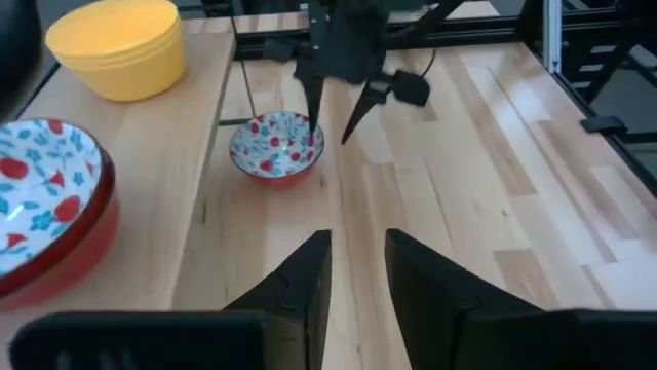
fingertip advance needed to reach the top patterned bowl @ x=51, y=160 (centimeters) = 11
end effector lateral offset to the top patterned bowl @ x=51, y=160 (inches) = 8 left
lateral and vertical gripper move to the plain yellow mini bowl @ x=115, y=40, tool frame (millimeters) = 204 left and 79 up
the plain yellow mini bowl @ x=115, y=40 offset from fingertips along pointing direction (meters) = 0.23
